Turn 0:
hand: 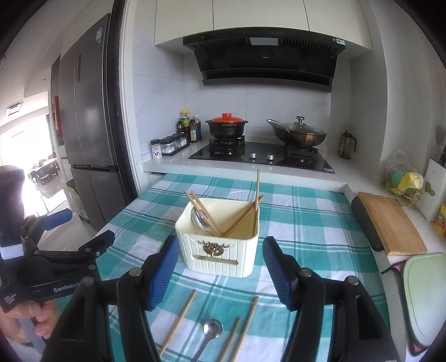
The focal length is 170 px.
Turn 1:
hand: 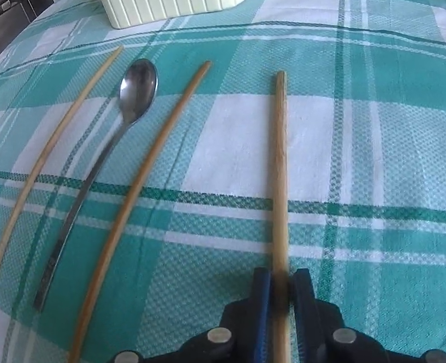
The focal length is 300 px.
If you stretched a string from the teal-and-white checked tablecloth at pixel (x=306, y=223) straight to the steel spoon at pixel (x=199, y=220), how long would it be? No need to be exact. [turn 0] 344 mm
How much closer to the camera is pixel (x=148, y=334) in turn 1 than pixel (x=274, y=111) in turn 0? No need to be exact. 955 mm
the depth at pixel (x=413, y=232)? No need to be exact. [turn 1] 121 mm
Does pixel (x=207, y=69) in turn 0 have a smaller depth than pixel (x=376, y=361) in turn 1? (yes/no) no
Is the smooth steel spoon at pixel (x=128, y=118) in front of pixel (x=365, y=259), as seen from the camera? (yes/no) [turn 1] no
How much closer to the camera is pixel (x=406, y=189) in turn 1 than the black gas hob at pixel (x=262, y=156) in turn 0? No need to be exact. 769 mm
